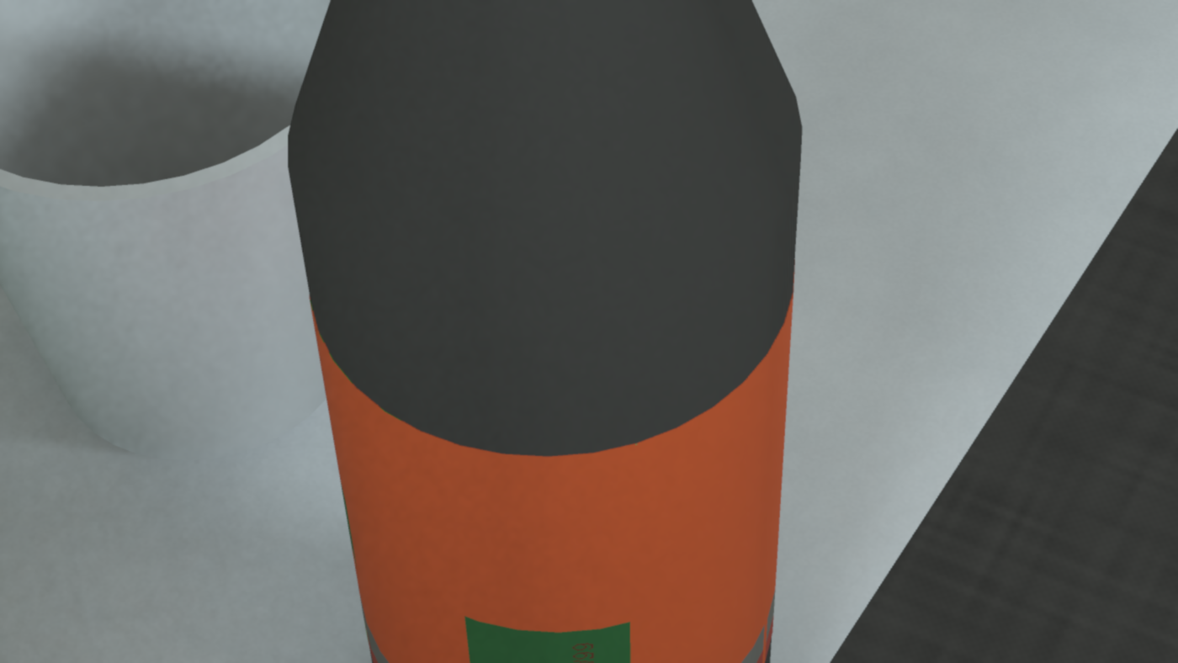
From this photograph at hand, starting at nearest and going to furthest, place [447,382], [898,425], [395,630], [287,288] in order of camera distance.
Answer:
[447,382] → [395,630] → [287,288] → [898,425]

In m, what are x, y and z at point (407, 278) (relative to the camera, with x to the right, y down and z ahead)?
(-0.020, -0.006, 0.263)

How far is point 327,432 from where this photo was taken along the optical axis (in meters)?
0.43

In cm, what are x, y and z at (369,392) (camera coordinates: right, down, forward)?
(-2.6, 0.7, 28.4)

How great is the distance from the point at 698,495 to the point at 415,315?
0.05 metres

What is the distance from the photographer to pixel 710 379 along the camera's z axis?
279 millimetres

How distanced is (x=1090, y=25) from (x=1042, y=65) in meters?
0.02

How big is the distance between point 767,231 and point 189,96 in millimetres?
191

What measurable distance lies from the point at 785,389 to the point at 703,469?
0.02 m

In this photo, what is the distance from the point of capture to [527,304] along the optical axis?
260 mm

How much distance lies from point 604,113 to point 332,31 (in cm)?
3.4

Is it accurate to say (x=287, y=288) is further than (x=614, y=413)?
Yes

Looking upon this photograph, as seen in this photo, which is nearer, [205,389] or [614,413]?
[614,413]

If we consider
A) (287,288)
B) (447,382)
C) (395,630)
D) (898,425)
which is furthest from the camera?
(898,425)

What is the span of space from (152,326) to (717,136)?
15.5cm

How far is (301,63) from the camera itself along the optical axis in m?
0.42

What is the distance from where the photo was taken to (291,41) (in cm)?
41.8

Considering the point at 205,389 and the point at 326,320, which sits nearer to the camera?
the point at 326,320

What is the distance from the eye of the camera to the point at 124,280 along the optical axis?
0.38 m

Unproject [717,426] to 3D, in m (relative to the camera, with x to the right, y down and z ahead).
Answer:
(0.015, 0.011, 0.287)

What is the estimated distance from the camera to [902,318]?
44.3 cm

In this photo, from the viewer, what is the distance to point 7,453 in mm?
427

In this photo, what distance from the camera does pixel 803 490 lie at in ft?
1.37
